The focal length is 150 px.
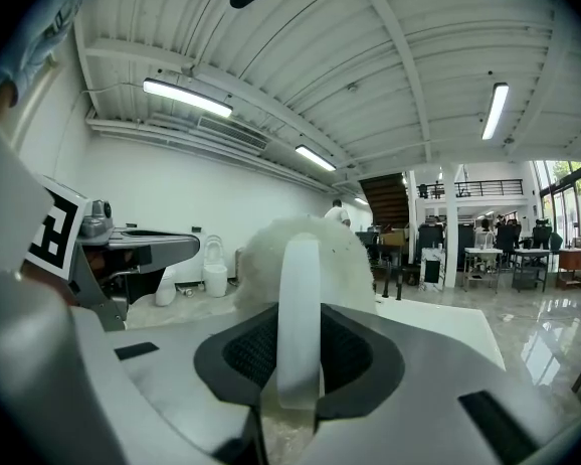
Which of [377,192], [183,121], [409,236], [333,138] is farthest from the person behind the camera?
[377,192]

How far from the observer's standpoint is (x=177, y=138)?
205.3 cm

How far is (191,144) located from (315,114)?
2.192 m

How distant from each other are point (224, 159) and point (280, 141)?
1.272m

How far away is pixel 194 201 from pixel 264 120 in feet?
6.479

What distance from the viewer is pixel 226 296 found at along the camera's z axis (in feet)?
7.866

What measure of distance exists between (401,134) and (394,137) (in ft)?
0.525

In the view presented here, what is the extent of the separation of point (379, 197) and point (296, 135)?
340.0 cm

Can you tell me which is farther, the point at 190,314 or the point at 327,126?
the point at 327,126

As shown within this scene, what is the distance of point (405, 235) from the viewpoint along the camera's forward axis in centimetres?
331.3

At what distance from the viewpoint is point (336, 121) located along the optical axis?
2159 millimetres

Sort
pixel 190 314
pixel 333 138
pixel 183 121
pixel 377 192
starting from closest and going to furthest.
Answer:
pixel 190 314 → pixel 183 121 → pixel 333 138 → pixel 377 192

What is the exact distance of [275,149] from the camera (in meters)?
3.201

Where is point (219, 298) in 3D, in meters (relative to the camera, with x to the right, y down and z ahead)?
(-1.163, 1.069, 2.273)

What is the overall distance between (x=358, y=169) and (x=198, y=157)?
3.684 metres

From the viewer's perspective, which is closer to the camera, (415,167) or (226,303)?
(226,303)

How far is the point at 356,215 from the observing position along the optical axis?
583.3 centimetres

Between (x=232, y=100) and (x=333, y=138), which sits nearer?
(x=232, y=100)

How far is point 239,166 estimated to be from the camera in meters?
3.183

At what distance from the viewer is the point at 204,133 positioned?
7.106ft

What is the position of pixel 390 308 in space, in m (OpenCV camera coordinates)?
(0.671, 0.523, 0.847)

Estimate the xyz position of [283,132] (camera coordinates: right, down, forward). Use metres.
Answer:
(-0.148, -1.900, 2.582)

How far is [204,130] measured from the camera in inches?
84.39
